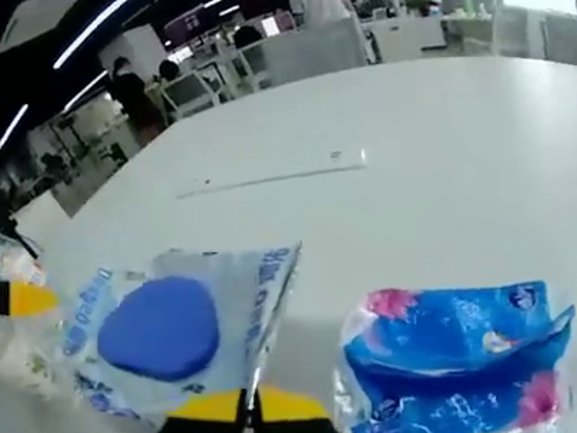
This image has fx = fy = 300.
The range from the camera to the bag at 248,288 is 14.9 centimeters.
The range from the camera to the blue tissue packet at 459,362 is 11.5 centimeters.
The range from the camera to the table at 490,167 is 26.6 centimeters.
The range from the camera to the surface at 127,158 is 398.1 centimeters.
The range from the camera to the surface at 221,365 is 12.7 centimeters.
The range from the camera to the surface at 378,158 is 34.6 centimeters.
